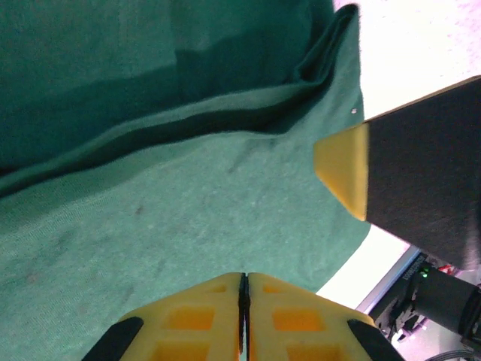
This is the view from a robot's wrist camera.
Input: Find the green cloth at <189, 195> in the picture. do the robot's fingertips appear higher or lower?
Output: Lower
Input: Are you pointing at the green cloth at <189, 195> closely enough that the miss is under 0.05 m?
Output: Yes
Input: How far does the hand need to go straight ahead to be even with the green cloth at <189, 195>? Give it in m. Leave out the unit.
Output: 0.074
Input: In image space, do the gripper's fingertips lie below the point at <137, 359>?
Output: No
